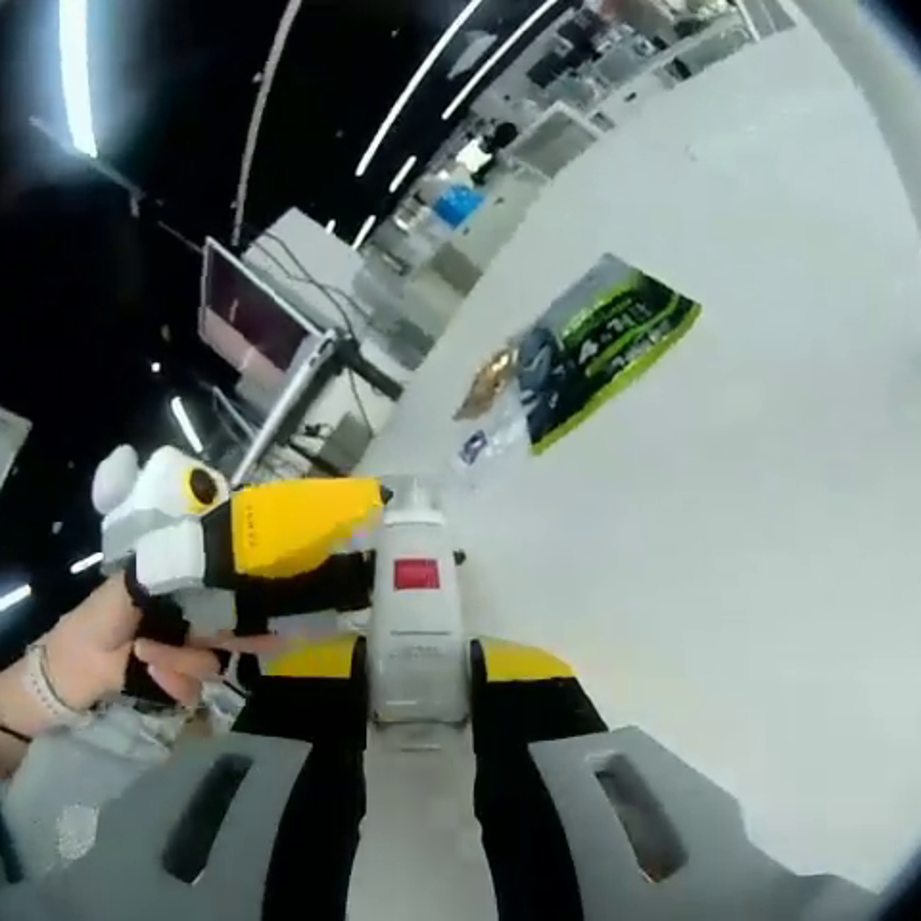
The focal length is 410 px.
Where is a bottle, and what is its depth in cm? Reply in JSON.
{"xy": [415, 624], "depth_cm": 10.5}
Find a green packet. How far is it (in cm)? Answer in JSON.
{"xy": [603, 346], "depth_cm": 20.6}
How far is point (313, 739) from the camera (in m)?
0.06
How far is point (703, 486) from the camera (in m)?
0.11
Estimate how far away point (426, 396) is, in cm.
46.2
